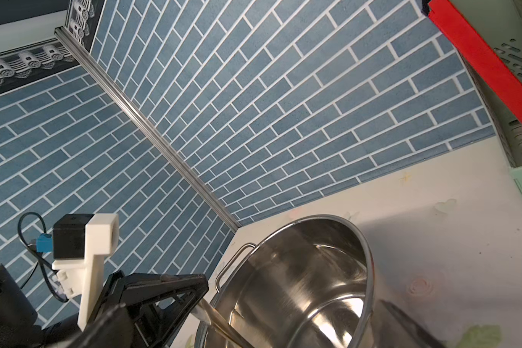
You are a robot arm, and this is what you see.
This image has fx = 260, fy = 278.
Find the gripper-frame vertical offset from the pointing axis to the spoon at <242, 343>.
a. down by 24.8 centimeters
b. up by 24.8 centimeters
a
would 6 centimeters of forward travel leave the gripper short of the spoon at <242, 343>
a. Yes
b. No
a
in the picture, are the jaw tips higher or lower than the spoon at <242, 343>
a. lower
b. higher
b
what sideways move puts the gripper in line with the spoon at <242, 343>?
left by 0.3 centimeters
